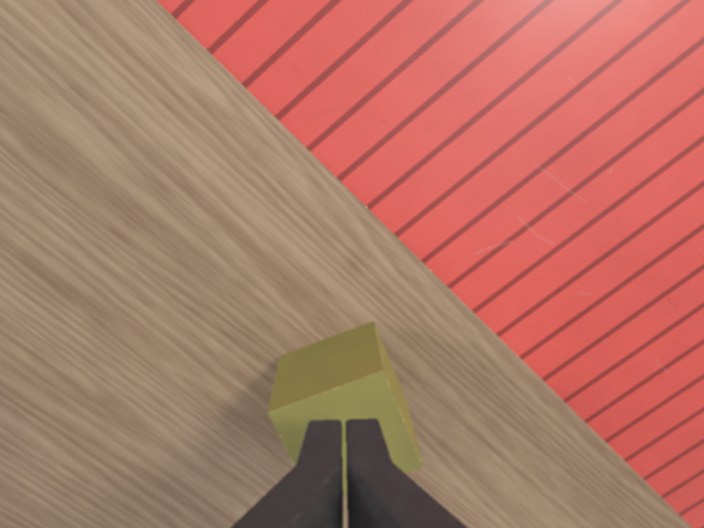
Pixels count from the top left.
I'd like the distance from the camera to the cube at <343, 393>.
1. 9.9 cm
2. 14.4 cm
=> 2
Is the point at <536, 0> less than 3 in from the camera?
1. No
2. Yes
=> 1
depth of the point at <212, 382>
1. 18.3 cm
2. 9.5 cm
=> 1
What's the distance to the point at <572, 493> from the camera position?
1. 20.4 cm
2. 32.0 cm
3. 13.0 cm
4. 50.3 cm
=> 1
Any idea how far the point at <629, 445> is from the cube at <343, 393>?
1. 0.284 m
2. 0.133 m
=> 2
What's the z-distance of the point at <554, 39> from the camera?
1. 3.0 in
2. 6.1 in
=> 2
